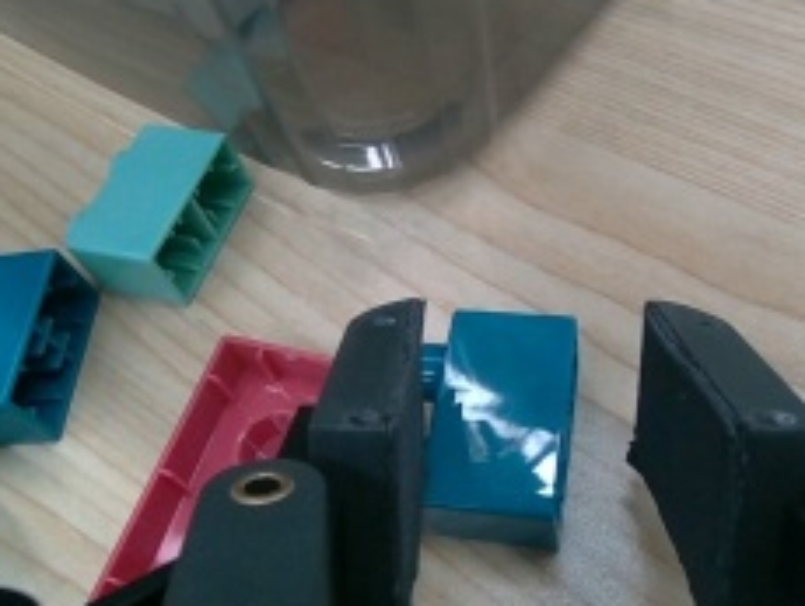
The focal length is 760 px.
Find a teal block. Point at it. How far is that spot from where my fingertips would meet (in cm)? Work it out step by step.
Where the fingertips would meet: pixel (530, 363), depth ≈ 11.2 cm
Teal block: pixel (148, 229), depth ≈ 13.8 cm
Forward = object depth − fingertip depth = 13.8 − 11.2 = 2.6 cm
Right of the fingertips ≈ -6.7 cm
Down from the fingertips ≈ -2.3 cm
Straight-line distance = √(forward² + right² + down²) = √(2.6² + (-6.7)² + (-2.3)²) = 7.5 cm
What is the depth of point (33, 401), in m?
0.132
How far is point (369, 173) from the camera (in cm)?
14.7
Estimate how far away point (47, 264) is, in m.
0.136
